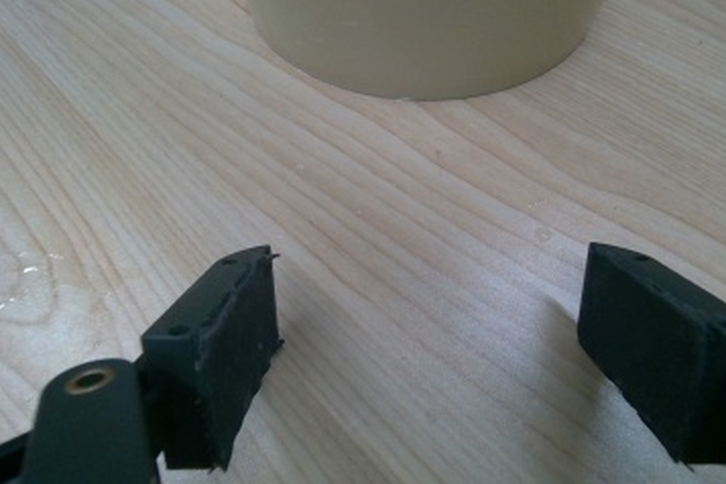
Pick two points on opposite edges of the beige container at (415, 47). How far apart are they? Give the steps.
True size ~ 10.1 cm
Edge pixels: (273, 47), (574, 47)
Apparent size = 574 - 273 = 301 px
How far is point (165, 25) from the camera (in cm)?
16.4
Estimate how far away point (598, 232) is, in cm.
11.8
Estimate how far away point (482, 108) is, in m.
0.141
